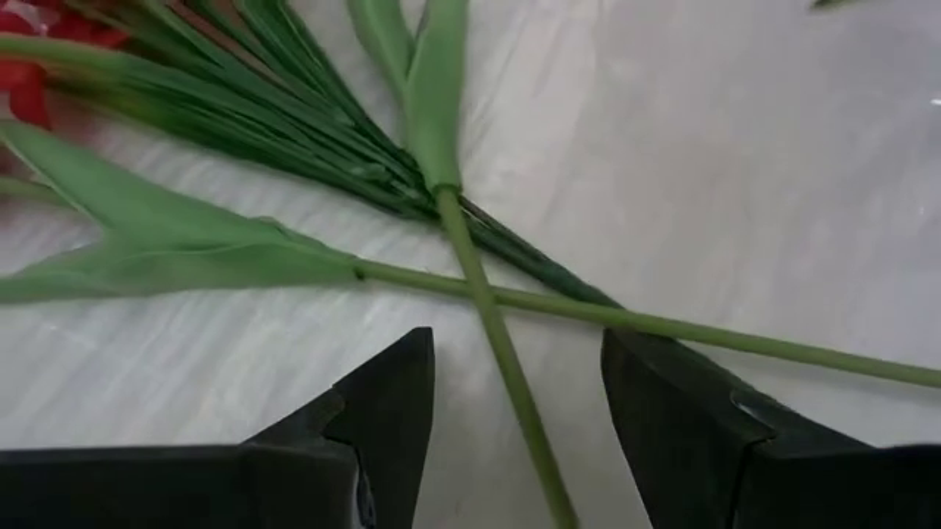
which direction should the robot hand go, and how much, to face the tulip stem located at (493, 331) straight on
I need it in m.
Lining up the fingers on the tulip stem located at (493, 331) means moving them 0.006 m left and 0.001 m up.
